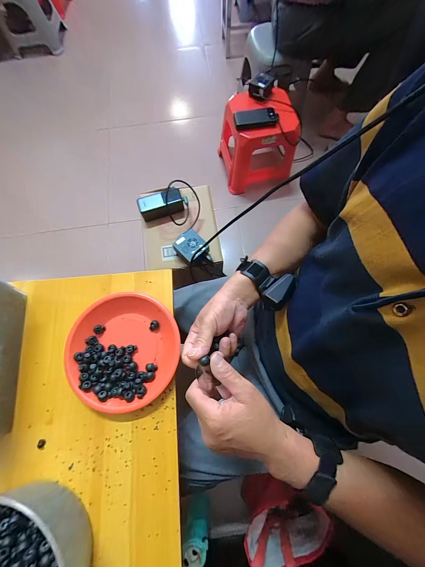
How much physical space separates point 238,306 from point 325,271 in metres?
0.135

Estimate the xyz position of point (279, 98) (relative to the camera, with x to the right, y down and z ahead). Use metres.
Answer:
(0.236, -0.655, 0.816)

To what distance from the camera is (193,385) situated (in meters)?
0.303

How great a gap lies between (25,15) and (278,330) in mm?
1808

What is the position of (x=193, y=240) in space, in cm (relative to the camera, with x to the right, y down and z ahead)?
(-5.2, -11.8, 63.2)

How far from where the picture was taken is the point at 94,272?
153.8cm

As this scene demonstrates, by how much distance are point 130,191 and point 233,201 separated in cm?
92.1

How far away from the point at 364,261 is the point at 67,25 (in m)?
1.950

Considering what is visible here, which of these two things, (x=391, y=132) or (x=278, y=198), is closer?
(x=391, y=132)

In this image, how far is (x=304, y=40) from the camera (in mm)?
743

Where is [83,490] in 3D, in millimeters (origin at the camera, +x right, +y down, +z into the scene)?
(-202, 323, 360)

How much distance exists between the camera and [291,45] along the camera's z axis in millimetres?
769

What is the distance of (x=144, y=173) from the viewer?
4.959 ft

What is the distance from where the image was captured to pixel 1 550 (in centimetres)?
30.0

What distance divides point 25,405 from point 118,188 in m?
1.650

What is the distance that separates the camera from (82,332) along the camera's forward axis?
0.412 meters

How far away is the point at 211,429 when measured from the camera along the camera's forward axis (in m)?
0.265

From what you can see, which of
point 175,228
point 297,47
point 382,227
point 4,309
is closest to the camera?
point 382,227

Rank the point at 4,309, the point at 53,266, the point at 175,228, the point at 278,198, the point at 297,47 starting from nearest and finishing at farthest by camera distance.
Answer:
the point at 4,309, the point at 175,228, the point at 297,47, the point at 278,198, the point at 53,266

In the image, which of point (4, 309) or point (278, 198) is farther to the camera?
point (278, 198)

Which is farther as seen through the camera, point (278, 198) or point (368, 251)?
point (278, 198)

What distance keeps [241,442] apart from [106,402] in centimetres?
23.5

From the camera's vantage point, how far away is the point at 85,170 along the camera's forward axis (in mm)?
1567
